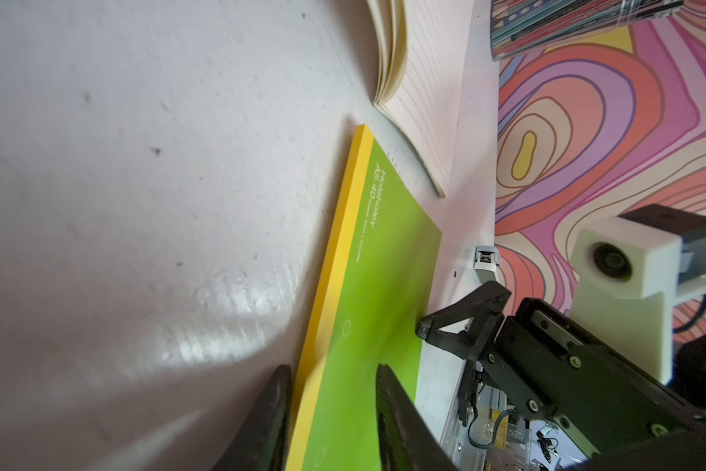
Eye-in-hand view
<question>to reach the yellow spine strip seen at (340, 252) the gripper should move how much each direction in its frame
Measure in cm. A rough figure will do. Don't use digits.</question>
<answer>right: zero centimetres / up: three centimetres / forward: three centimetres</answer>
